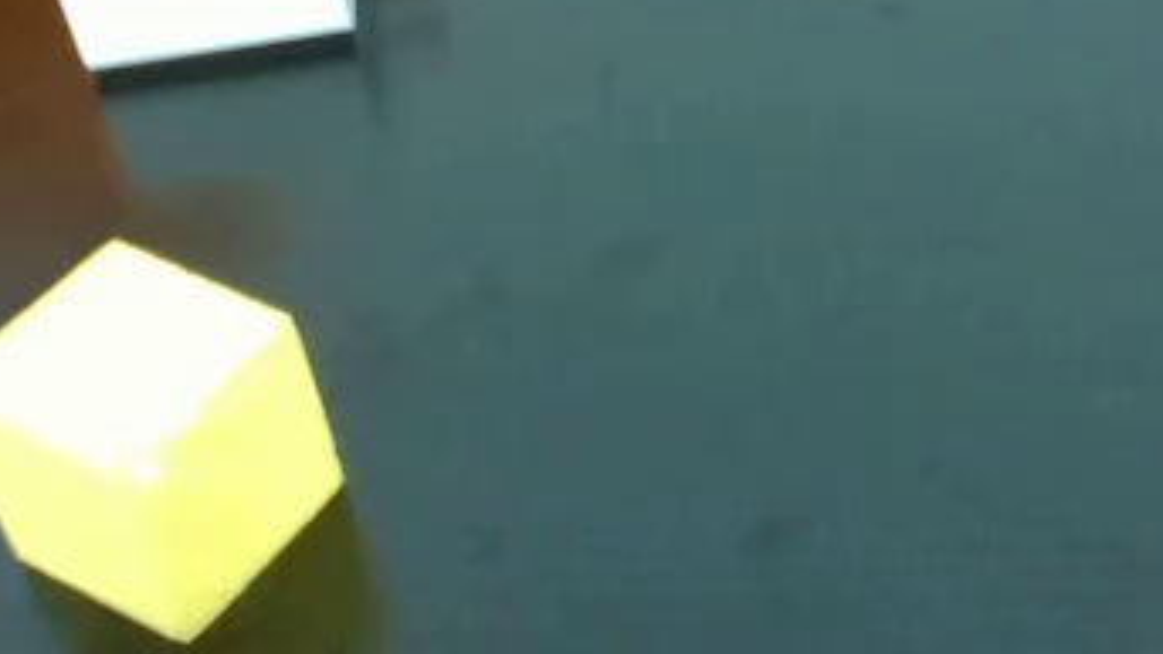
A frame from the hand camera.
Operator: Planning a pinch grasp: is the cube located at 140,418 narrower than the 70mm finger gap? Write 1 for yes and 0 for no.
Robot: 1
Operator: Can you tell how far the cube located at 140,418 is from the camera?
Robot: The cube located at 140,418 sits 274mm from the camera.
